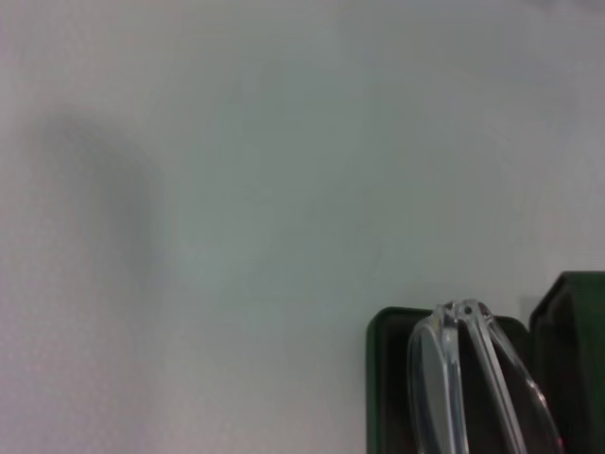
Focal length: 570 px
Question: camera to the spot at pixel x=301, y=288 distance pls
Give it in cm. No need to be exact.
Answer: 25 cm

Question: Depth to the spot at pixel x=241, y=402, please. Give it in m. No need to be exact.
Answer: 0.23 m

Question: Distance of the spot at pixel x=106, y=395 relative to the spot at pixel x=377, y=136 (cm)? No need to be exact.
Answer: 17 cm

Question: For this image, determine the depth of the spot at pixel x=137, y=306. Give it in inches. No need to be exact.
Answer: 9 in

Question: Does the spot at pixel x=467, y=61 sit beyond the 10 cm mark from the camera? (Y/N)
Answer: Y

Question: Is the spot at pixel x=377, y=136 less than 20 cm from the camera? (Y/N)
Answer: N

